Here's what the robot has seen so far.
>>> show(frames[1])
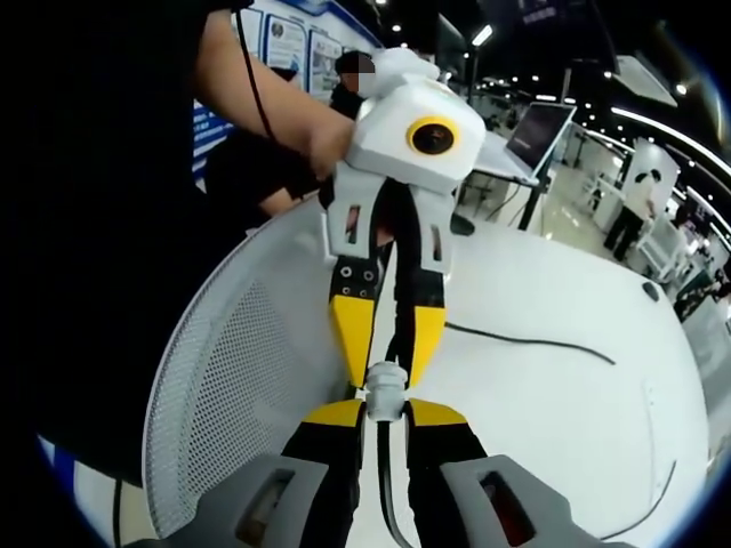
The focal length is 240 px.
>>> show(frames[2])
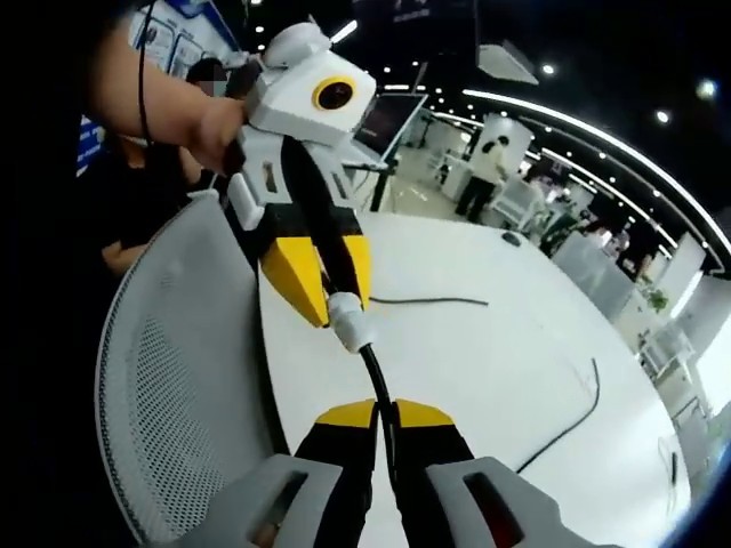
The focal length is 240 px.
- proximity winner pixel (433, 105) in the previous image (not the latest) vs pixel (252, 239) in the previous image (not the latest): Pixel (433, 105) in the previous image (not the latest)
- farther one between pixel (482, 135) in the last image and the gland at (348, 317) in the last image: Pixel (482, 135) in the last image
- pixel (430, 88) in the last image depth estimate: 428 centimetres
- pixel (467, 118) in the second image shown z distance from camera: 474 centimetres
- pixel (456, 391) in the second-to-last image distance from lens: 27 centimetres
